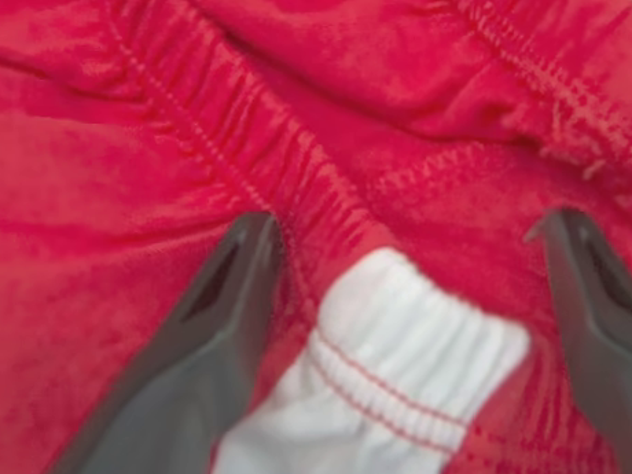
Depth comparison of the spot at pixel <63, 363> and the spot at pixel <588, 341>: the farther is the spot at pixel <63, 363>.
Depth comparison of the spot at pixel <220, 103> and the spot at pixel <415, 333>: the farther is the spot at pixel <220, 103>.
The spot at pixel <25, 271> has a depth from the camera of 11.8 cm.
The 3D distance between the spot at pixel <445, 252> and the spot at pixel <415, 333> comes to 1.7 cm.
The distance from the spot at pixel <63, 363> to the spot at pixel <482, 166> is 7.4 cm.
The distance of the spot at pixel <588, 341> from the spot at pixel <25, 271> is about 8.9 cm.
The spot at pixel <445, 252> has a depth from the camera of 10.3 cm.
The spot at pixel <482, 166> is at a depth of 10.5 cm.
